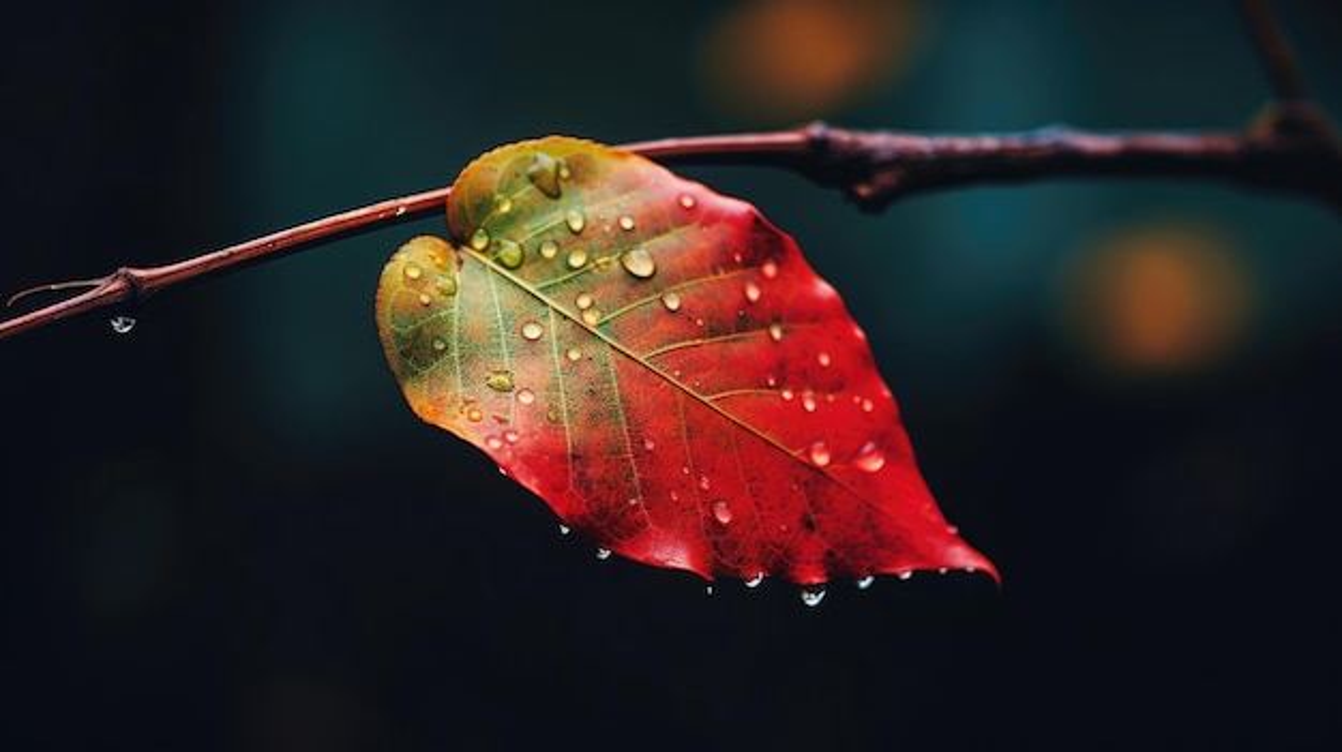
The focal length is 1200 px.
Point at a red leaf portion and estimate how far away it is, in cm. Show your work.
Pixel: (661, 373)
Edge pixels: (412, 241), (995, 575)
Size in pixels = sqrt((995 - 412)^2 + (575 - 241)^2) = 672 px
Physical size: about 6.8 cm
Depth = focal length * physical size / size in pixels = 1200 * 6.8 / 672 = 12.1 cm
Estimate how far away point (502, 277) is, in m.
0.12
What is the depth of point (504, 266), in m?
0.12
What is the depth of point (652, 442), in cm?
12.0
